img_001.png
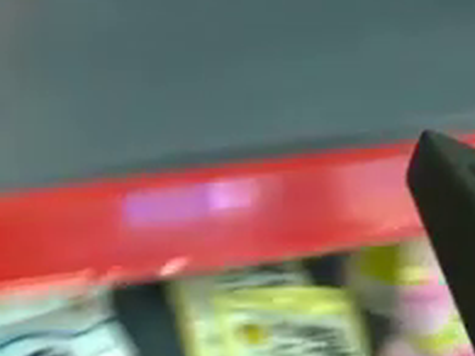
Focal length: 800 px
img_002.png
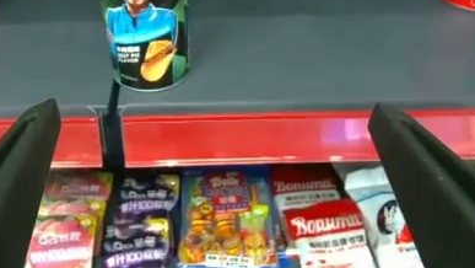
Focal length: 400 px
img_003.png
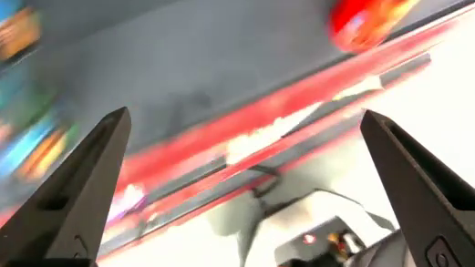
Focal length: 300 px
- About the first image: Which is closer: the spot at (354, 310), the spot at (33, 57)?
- The spot at (33, 57)
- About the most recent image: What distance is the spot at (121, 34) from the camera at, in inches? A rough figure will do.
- 13 inches
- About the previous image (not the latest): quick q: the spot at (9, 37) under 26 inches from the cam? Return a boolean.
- True
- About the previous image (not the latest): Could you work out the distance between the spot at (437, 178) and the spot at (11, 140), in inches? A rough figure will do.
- 4 inches
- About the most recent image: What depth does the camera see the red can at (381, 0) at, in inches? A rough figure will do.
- 10 inches
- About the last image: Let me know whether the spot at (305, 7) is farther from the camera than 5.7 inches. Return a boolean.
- True
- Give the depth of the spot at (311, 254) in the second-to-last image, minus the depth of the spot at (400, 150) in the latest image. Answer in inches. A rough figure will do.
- 22 inches
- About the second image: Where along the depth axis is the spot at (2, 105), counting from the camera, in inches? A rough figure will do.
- 12 inches
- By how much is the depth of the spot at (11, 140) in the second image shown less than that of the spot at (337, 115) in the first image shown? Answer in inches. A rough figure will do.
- 9 inches
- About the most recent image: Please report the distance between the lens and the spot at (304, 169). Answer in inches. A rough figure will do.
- 46 inches
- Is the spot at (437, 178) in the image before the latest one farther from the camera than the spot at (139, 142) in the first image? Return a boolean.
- False
